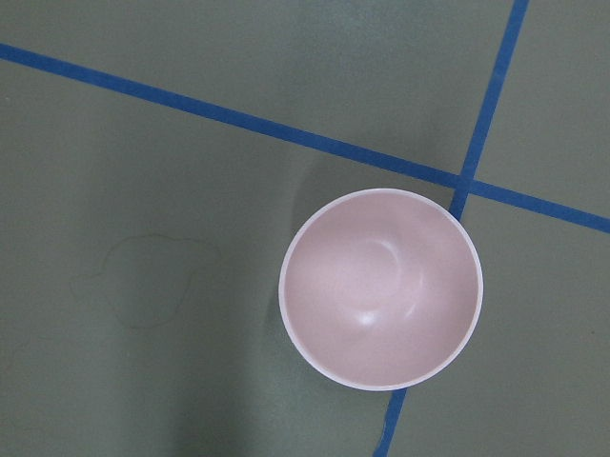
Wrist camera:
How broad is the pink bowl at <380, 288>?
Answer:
124 mm
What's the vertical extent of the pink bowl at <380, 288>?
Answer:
56 mm
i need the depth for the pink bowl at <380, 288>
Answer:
314 mm
